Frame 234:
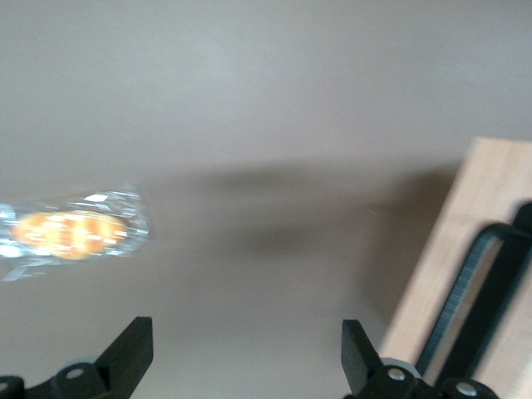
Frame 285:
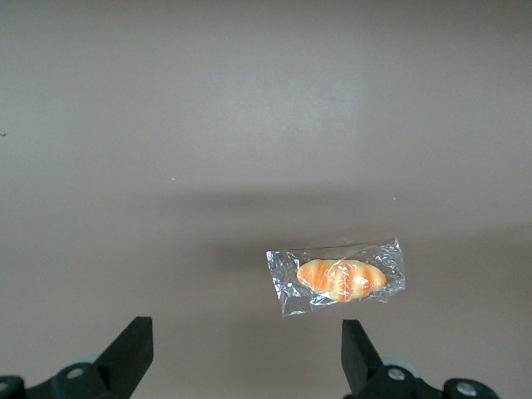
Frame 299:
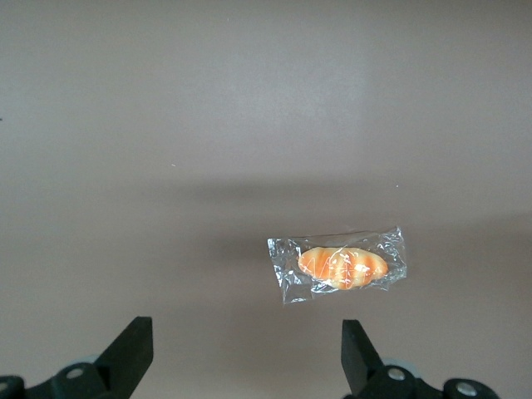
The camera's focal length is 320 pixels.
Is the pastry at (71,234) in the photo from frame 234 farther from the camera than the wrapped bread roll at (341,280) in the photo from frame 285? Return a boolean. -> False
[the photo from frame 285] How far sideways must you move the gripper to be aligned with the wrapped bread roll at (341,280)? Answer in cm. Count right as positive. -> 12.1
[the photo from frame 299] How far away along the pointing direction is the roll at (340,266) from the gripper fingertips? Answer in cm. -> 29.6
